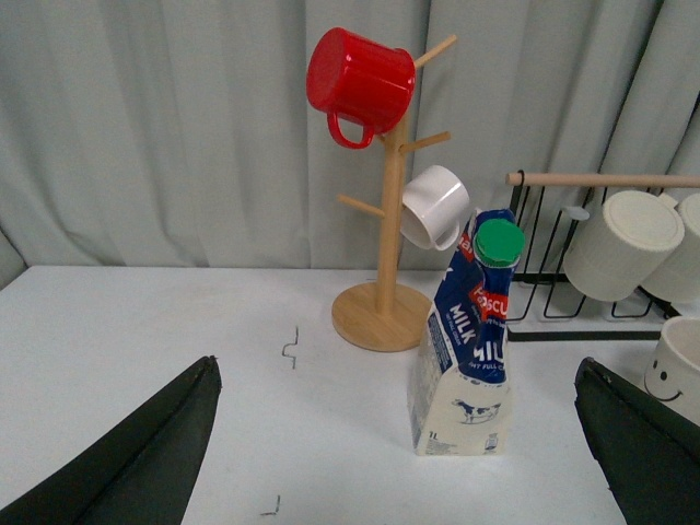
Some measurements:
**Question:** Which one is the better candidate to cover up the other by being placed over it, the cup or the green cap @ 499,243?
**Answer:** the cup

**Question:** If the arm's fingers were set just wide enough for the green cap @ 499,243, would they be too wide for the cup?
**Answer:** no

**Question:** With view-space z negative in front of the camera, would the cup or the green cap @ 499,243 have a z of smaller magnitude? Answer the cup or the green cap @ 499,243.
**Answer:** the green cap

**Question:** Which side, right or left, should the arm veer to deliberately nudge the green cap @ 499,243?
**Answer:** right

